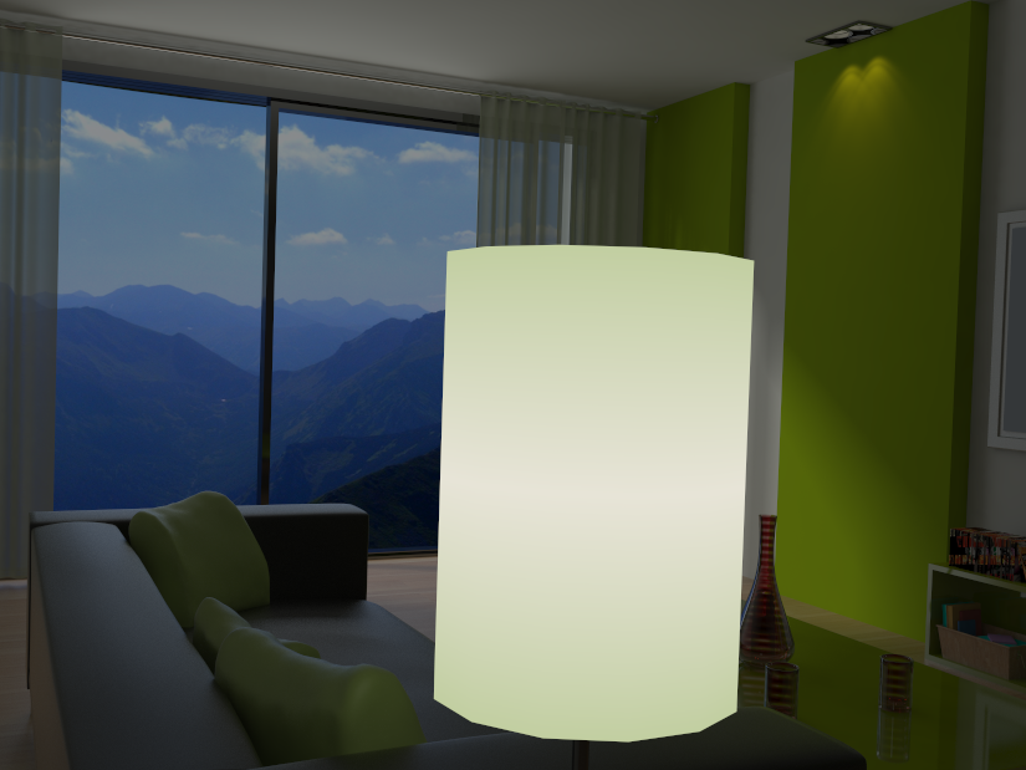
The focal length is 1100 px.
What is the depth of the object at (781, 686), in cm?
250.6
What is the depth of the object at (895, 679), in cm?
260.8
